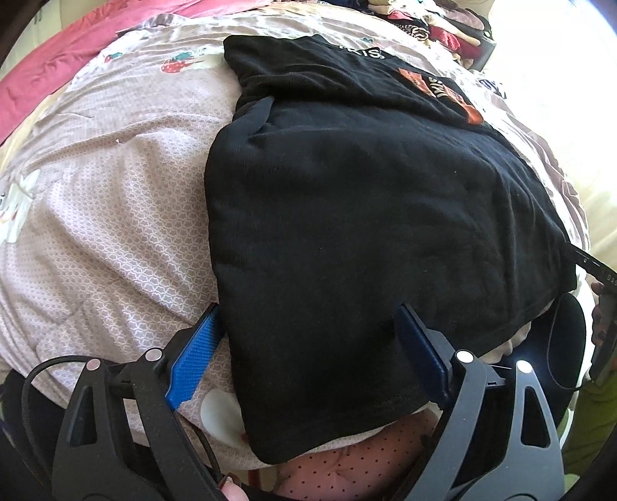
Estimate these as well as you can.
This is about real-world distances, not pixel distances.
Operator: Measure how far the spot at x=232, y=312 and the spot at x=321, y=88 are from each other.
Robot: The Euclidean distance from the spot at x=232, y=312 to the spot at x=321, y=88 measures 0.191 meters.
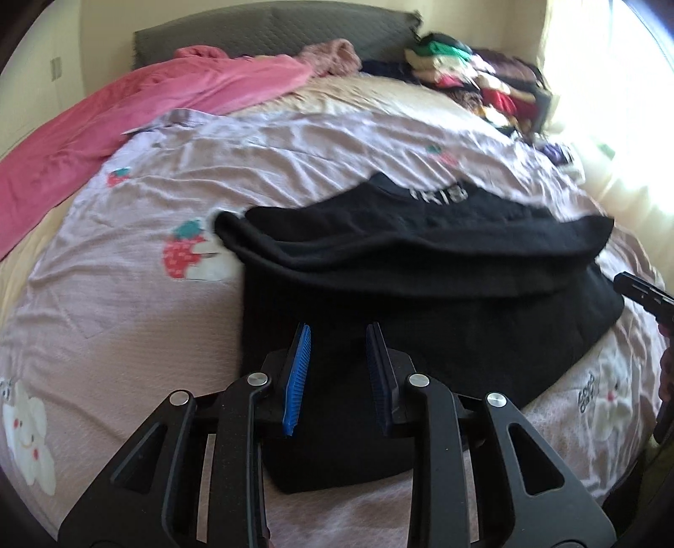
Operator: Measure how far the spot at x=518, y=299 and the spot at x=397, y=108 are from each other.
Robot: The Euclidean distance from the spot at x=518, y=299 to the spot at x=397, y=108 measures 0.735 meters.
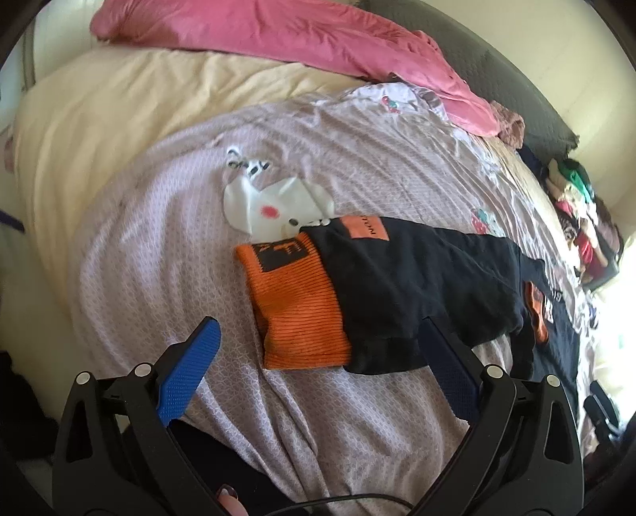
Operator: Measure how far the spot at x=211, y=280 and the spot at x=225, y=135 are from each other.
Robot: The Euclidean distance from the spot at x=211, y=280 to the spot at x=225, y=135 measures 0.159 meters.
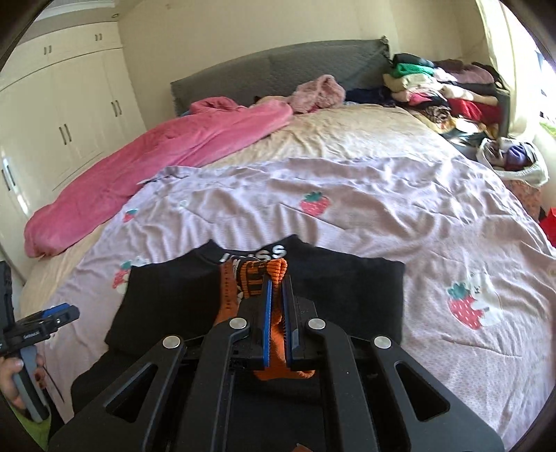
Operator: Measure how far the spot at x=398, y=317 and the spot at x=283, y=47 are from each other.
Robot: The Euclidean distance from the spot at x=398, y=317 to the spot at x=283, y=47 measures 2.182 meters.
